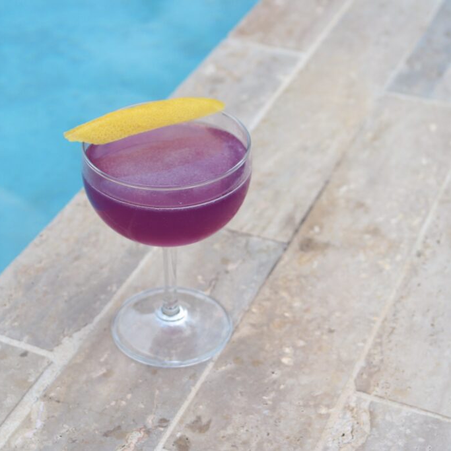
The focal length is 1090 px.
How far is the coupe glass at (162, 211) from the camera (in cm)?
69.2
